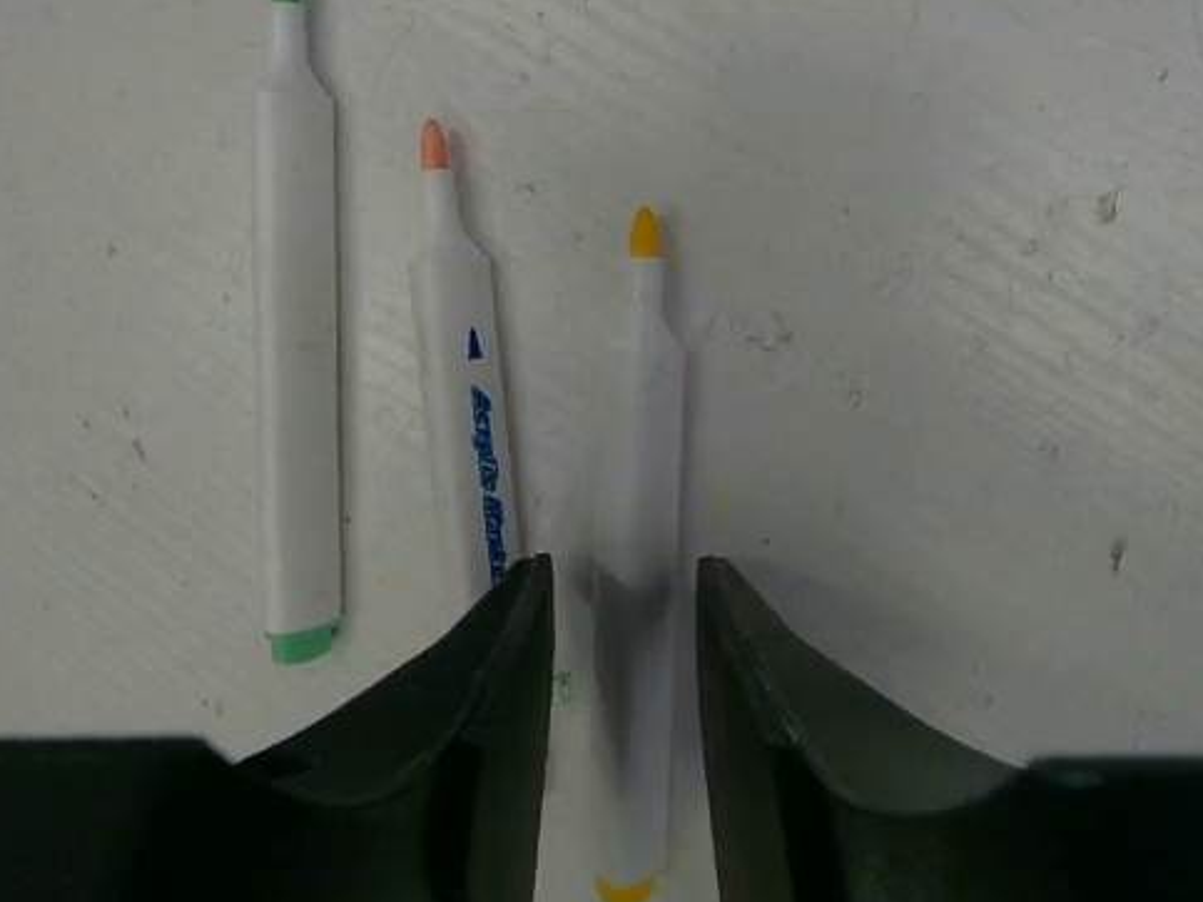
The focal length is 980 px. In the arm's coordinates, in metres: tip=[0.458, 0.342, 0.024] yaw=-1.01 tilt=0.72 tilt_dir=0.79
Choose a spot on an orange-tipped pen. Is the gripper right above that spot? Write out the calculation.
Orange-tipped pen: pixel (437, 153)
Spot straight below the gripper: (628, 514)
Error right in the image ~ -0.028 m
Error up in the image ~ 0.055 m
Image right, in the arm's axes = (cos(yaw), sin(yaw)) = (cos(-1.01), sin(-1.01)) = (0.532, -0.847)
Image up, in the arm's axes = (-sin(yaw), cos(yaw)) = (0.847, 0.532)
Move = error right * image right + error up * image up = -0.028 * (0.532, -0.847) + 0.055 * (0.847, 0.532) = (0.032, 0.053) m
Goal = tip + move = (0.458, 0.342) + (0.032, 0.053) = (0.490, 0.395) m
Length of the move = sqrt(0.032**2 + 0.053**2) = 0.062 m
Lined up (within 0.02 m)? 0.062 >= 0.02, so no
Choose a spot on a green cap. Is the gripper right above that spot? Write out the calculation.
Green cap: pixel (292, 646)
Spot straight below the gripper: (628, 514)
Error right in the image ~ -0.055 m
Error up in the image ~ -0.024 m
Image right, in the arm's axes = (cos(yaw), sin(yaw)) = (cos(-1.01), sin(-1.01)) = (0.532, -0.847)
Image up, in the arm's axes = (-sin(yaw), cos(yaw)) = (0.847, 0.532)
Move = error right * image right + error up * image up = -0.055 * (0.532, -0.847) + (-0.024) * (0.847, 0.532) = (-0.050, 0.034) m
Goal = tip + move = (0.458, 0.342) + (-0.050, 0.034) = (0.408, 0.376) m
Length of the move = sqrt((-0.050)**2 + 0.034**2) = 0.060 m
Lined up (within 0.02 m)? 0.060 >= 0.02, so no
